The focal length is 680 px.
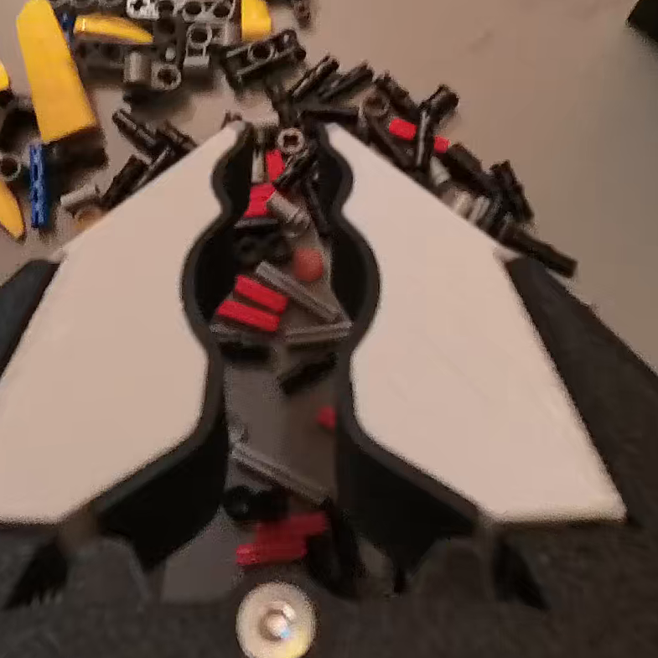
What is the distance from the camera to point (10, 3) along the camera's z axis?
184mm

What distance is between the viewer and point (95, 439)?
0.240 feet

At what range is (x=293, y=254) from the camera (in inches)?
6.76

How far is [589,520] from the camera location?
2.75 inches

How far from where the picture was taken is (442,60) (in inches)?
7.01
